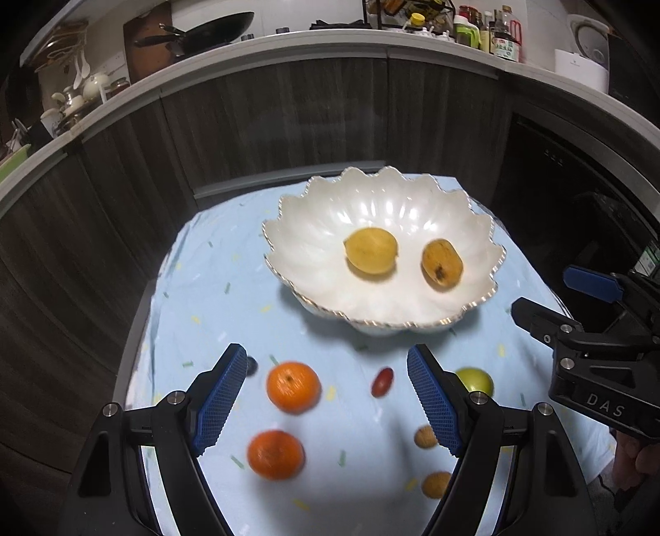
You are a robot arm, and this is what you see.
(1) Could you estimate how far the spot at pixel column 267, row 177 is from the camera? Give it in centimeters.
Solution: 65.3 cm or so.
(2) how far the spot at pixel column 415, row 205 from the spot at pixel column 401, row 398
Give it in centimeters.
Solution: Straight line: 27.6 cm.
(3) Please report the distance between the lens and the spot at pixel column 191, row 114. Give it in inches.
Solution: It's about 18.9 in away.
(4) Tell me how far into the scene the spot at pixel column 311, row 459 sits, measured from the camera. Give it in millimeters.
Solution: 175 mm or so.
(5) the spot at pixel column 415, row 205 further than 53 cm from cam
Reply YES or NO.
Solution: NO.
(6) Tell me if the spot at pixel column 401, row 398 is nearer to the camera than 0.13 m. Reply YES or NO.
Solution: NO.
